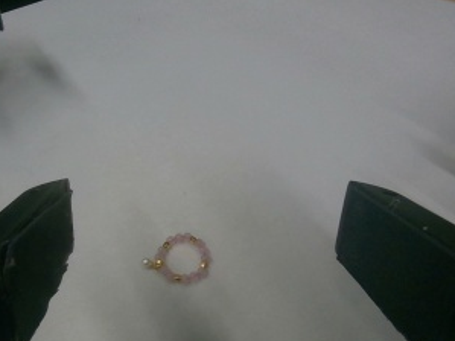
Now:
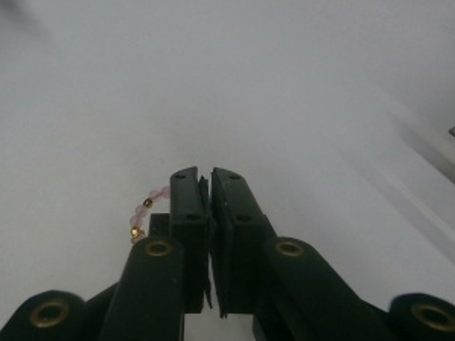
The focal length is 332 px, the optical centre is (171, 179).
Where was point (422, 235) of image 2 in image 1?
out of view
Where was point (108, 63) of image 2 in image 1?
[135, 112]
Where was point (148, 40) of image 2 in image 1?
[169, 91]
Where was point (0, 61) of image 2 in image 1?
[44, 119]
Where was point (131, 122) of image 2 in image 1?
[155, 159]
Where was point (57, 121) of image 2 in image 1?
[90, 162]
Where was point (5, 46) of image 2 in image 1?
[48, 107]
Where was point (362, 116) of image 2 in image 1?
[377, 137]
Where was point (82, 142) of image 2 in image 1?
[112, 178]
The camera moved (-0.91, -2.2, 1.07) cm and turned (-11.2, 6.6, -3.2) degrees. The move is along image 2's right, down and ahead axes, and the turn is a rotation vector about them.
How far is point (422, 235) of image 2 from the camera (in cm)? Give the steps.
Match in image 1: out of view, so can't triangulate
Estimated depth ≈ 16.1 cm
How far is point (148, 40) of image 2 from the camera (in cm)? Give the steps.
Match in image 1: (169, 91)
Lens distortion: small
With the camera's turn undone = (169, 91) rotated by (11.2, -6.6, 3.2) degrees = (136, 15)
Disparity in y = 15 - 40 = -25 px
Pixels from centre = 15 - 179 = -164 px
Depth = (focal length * move down - pixels from centre * move ahead) / disparity = (332 * (-2.2) - (-164) * 1.07) / (-25) = (-730.4 - (-175.48)) / (-25) = -554.92 / (-25) = 22.2 cm
